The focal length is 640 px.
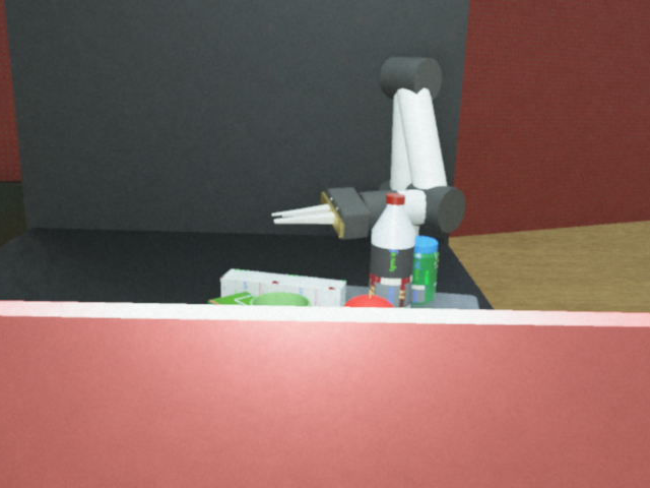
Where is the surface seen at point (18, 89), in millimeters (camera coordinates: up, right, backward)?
(316, -627, -1350)

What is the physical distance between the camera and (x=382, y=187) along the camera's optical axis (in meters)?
1.288

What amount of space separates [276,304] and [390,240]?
9.43 inches

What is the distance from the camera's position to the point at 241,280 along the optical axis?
1.020 metres

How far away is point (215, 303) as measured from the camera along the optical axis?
0.958 metres

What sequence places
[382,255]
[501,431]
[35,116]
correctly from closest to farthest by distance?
[501,431]
[382,255]
[35,116]

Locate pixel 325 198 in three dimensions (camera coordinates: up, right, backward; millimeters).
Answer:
(79, 1, -1123)

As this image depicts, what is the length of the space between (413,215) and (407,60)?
0.980ft

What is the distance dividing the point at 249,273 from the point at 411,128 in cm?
40.0

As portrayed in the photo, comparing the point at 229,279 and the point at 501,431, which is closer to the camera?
the point at 501,431

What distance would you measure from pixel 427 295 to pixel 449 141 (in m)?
0.475

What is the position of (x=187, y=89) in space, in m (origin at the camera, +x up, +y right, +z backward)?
(0.320, -0.286, -1.354)

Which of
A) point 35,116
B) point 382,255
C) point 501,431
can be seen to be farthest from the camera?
point 35,116

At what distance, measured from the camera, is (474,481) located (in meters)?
0.381

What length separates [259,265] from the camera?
1221 millimetres

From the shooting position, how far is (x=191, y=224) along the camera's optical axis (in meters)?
1.434

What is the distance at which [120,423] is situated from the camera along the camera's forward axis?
366 mm

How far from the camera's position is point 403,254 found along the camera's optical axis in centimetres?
96.5

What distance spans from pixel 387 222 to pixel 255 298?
0.915ft

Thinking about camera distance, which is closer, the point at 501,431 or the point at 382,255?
the point at 501,431

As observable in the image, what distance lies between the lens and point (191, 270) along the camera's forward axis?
1.181m

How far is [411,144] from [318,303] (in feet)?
1.177

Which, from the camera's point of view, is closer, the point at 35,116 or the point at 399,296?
the point at 399,296
